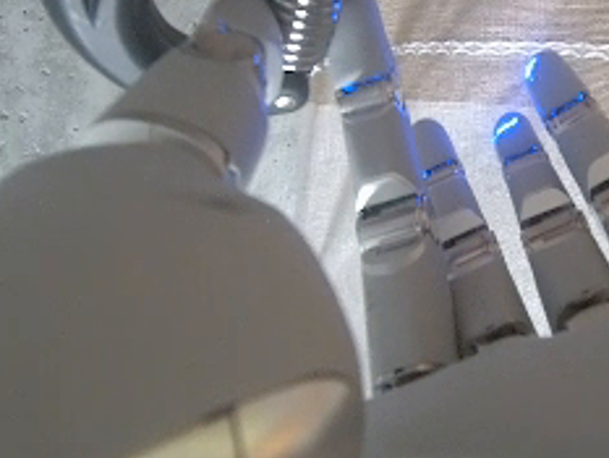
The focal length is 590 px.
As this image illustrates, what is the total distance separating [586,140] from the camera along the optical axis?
4.74 inches

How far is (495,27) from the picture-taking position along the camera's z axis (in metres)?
0.526

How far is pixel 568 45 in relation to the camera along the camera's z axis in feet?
1.532

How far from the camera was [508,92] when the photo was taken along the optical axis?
1.743ft

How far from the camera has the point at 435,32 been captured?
599 millimetres

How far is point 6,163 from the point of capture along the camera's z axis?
2.544ft

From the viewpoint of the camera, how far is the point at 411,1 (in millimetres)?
628

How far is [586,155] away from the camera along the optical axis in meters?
0.118

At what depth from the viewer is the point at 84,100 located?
79.0 cm
